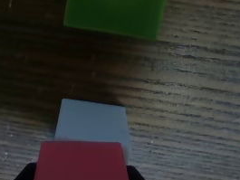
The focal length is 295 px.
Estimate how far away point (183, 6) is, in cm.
10.4
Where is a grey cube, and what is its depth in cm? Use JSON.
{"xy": [94, 128], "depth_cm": 10.6}
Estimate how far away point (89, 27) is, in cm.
8.1
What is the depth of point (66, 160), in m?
0.09
